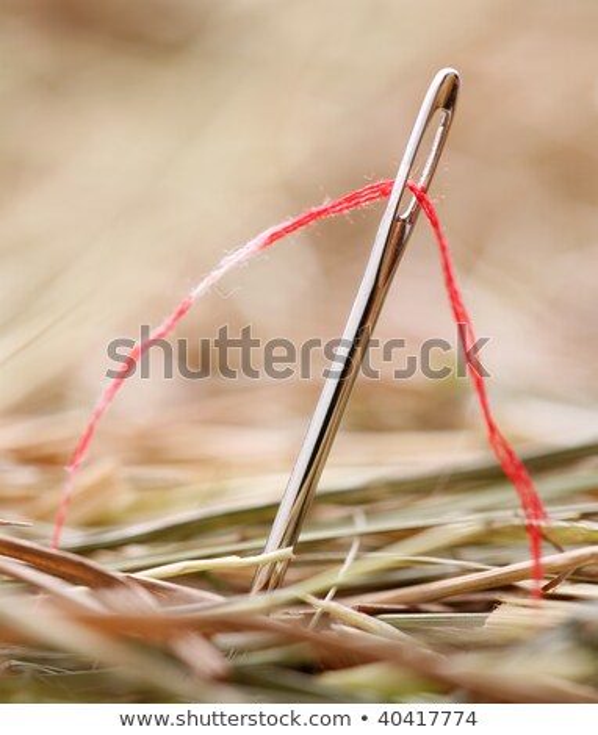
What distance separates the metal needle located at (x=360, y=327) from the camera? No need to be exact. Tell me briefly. Somewhere near 4 inches.
